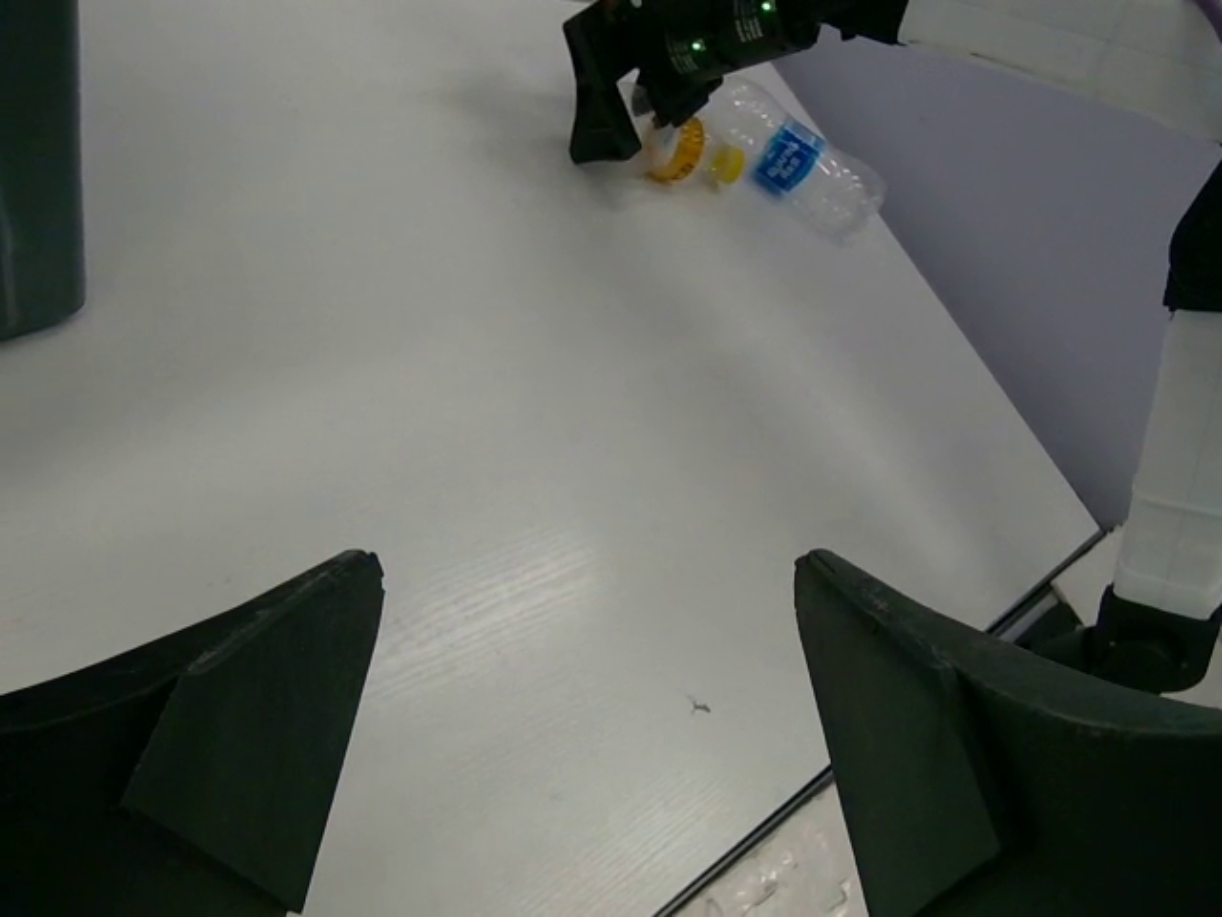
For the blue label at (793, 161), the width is 5 cm.
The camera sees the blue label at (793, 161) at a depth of 70 cm.
